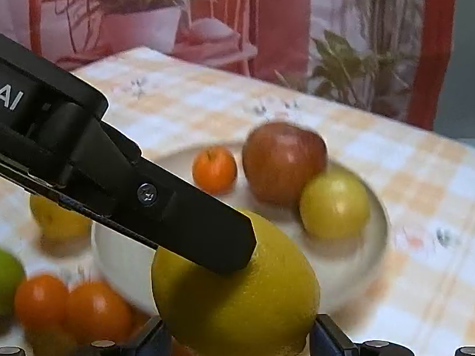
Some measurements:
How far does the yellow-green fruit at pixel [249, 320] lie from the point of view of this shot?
approx. 4.8 inches

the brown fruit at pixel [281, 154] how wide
approx. 2.2 inches

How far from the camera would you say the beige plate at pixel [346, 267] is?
approx. 10.7 inches

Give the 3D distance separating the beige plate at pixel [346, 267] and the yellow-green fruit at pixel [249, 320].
approx. 6.4 inches

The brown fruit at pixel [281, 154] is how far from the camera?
approx. 11.5 inches

